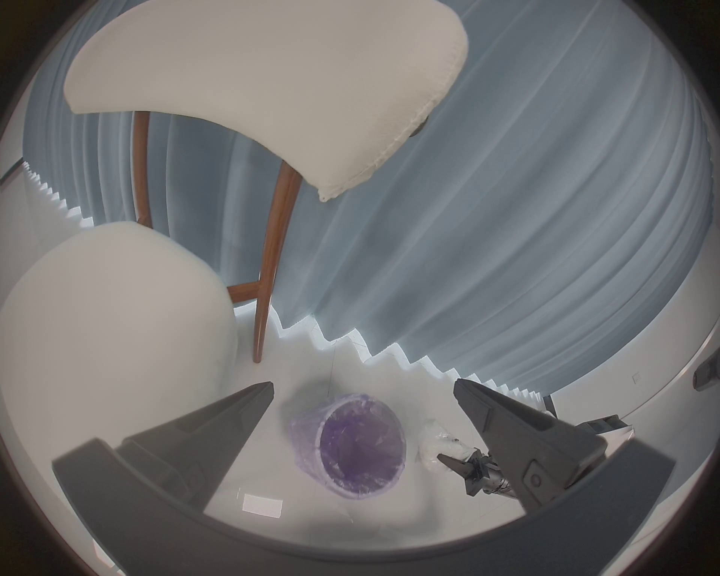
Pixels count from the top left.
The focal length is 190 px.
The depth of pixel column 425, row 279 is 611 mm.
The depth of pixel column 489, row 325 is 735 mm.
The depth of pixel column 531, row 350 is 776 mm.
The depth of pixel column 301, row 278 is 522 mm.
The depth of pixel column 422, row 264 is 565 mm.
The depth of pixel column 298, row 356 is 663 mm.
